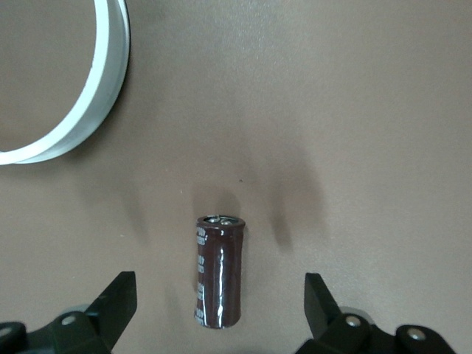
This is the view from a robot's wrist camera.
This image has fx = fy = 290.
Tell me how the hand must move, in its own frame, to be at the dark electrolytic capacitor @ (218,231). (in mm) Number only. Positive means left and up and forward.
(+1, +33, -1)
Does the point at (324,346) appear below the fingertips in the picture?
yes
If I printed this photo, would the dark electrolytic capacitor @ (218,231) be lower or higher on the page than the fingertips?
higher
